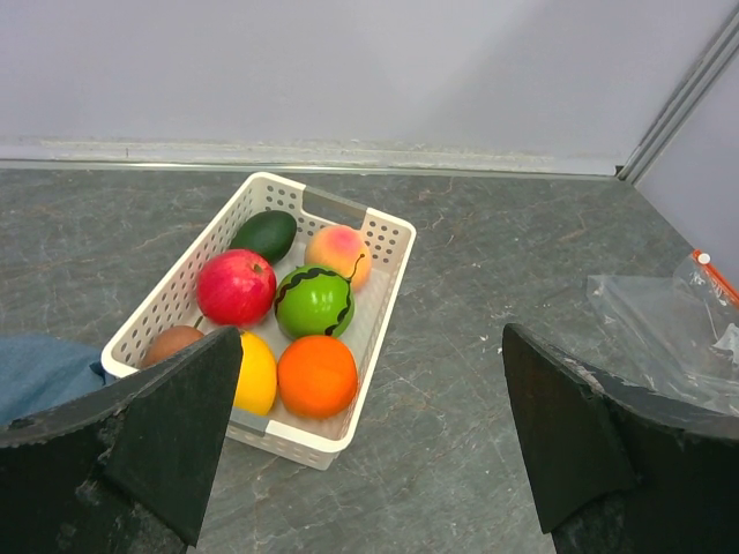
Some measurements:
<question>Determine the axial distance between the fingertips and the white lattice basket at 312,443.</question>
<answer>About 4.0 centimetres.</answer>
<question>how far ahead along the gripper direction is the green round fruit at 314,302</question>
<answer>About 17.9 centimetres.</answer>
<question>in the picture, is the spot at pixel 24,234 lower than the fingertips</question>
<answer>No.</answer>
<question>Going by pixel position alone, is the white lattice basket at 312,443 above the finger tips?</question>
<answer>No.</answer>
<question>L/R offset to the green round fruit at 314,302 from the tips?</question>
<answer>Left by 5.6 centimetres.</answer>
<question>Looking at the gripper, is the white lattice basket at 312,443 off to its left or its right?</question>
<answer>Left.</answer>
